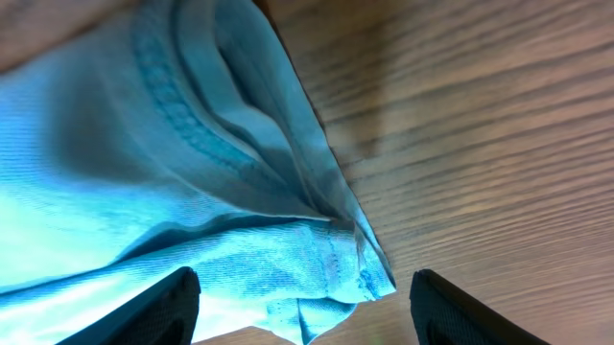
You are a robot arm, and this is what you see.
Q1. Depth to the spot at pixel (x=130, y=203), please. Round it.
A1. approx. 4 inches

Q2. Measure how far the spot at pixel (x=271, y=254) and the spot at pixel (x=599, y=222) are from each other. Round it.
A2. approx. 6 inches

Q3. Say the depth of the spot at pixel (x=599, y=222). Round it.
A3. approx. 6 inches

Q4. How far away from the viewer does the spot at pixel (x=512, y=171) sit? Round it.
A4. approx. 5 inches

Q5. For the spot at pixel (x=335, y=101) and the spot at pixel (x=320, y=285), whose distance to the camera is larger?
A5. the spot at pixel (x=320, y=285)

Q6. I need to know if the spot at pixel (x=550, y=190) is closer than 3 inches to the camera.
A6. no

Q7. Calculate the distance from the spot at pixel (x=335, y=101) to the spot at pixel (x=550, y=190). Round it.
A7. approx. 4 inches

